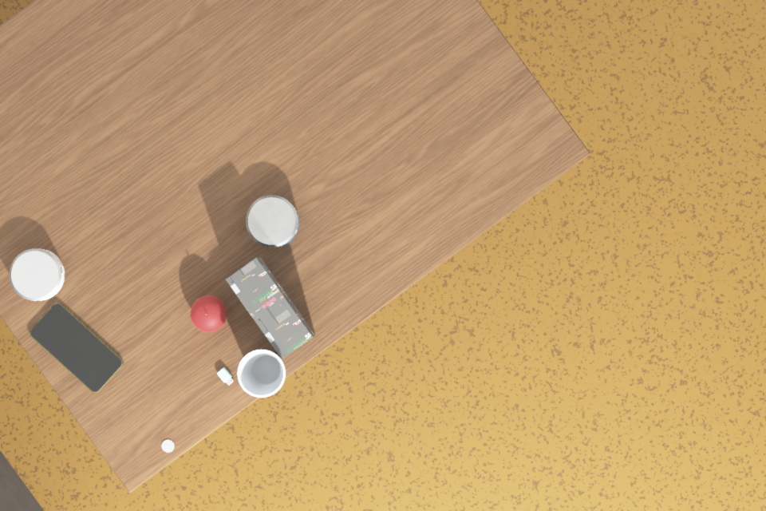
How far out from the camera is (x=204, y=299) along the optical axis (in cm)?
256.9

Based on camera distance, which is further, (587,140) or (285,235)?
(587,140)

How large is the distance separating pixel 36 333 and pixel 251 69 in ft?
1.830

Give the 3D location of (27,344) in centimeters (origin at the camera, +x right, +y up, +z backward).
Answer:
(-58.4, -14.6, -261.4)

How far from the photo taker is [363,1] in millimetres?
2620

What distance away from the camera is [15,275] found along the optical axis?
258.0cm

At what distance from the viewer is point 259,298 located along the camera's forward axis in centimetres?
252.1

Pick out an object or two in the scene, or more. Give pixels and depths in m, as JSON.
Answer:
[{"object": "cup", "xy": [261, 373], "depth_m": 2.609}, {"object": "phone", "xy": [76, 347], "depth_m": 2.606}]

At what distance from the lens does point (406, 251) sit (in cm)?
261.5

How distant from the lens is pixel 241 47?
2.619 meters

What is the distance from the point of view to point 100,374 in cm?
260.5

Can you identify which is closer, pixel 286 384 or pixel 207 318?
pixel 207 318

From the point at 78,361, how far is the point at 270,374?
315mm

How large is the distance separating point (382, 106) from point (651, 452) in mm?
1040

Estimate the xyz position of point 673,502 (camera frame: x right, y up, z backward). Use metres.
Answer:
(0.588, -0.500, -3.225)

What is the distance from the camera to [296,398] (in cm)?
322.8

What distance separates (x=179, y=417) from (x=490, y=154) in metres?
0.669
